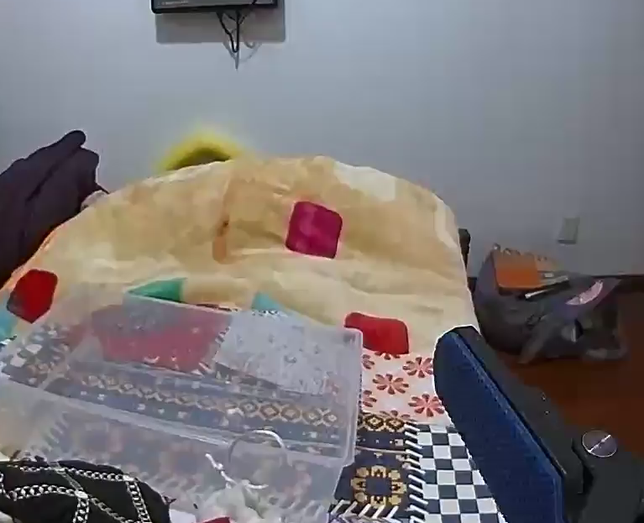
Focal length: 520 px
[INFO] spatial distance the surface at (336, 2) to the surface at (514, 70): 61 cm
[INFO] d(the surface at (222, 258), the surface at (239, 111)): 92 cm
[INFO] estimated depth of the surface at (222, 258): 81 cm
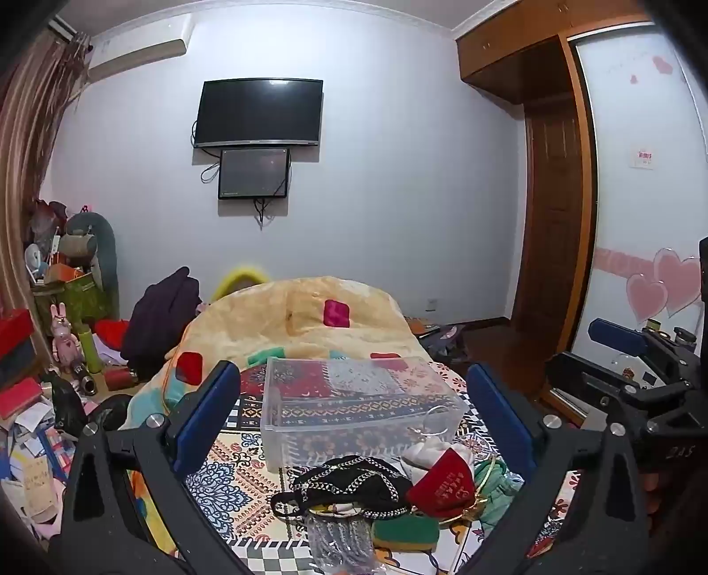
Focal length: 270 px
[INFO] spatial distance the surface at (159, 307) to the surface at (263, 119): 114 cm
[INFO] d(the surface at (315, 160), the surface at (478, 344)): 173 cm
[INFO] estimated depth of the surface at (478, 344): 191 cm
